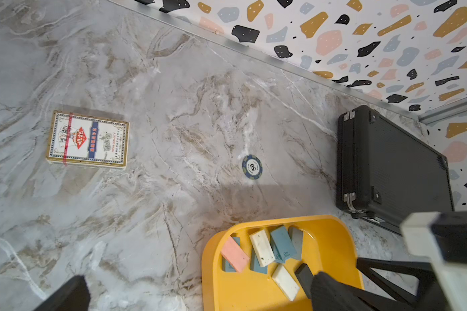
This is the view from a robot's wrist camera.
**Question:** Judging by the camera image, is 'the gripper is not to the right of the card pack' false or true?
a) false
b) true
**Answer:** a

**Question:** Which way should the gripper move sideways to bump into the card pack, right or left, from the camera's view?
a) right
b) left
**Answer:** b

